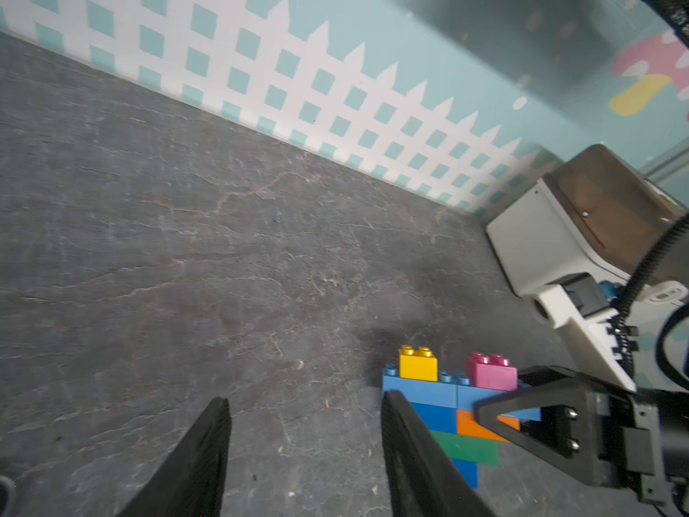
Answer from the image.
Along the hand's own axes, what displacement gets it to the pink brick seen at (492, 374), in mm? right 165 millimeters, down 114 millimeters, forward 116 millimeters
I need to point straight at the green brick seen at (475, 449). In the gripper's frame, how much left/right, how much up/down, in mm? right 149 millimeters, down 167 millimeters
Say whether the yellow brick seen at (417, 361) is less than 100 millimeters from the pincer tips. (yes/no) no
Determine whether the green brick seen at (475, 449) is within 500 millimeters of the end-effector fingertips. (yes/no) yes
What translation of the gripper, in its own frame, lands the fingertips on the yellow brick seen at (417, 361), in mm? right 105 millimeters, down 114 millimeters, forward 129 millimeters
